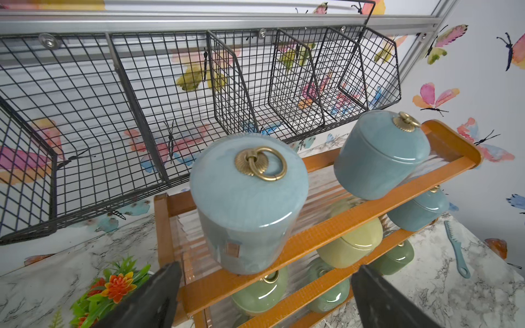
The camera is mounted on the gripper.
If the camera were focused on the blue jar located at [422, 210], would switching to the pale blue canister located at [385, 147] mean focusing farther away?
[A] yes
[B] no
[B]
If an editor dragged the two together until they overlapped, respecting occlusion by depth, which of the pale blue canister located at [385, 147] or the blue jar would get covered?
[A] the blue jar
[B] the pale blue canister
[A]
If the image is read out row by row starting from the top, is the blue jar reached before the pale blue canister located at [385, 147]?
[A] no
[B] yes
[A]
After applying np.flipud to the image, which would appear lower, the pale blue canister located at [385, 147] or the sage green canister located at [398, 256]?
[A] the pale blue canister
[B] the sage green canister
[A]
